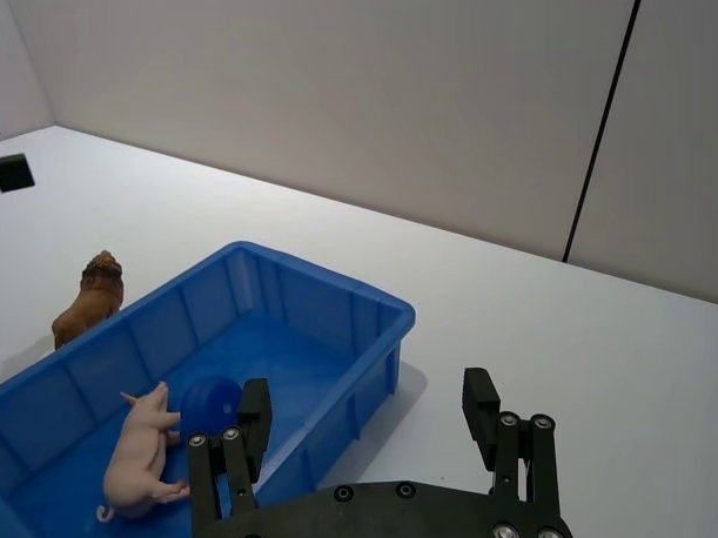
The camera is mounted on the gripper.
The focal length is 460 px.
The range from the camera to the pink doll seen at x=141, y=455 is 272 millimeters.
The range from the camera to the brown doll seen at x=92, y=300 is 374 millimeters.
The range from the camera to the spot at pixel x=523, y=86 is 434 millimeters.
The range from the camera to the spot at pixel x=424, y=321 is 418 millimeters.
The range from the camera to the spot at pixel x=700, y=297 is 444 millimeters.
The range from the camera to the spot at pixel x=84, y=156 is 744 millimeters.
